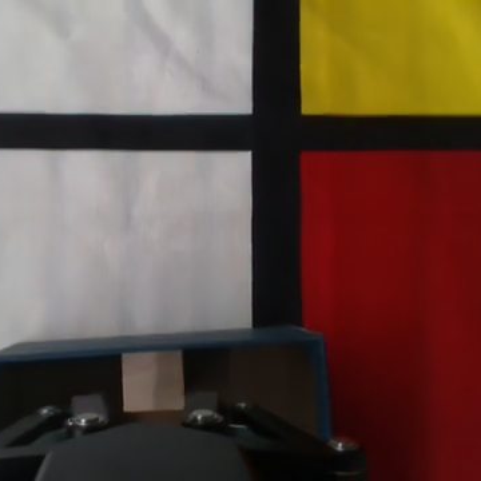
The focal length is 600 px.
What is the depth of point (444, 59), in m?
0.340
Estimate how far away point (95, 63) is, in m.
0.336
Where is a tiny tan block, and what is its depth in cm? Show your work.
Pixel: (154, 380)
Opposite edges: (123, 383), (182, 380)
Span in pixels = √((182 − 123)² + (383 − 380)²) = 59 px
Real span ≈ 2.8 cm
Depth = focal length × real span ÷ span in pixels = 600 × 2.8 ÷ 59 = 28.5 cm
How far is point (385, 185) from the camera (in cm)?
33.3
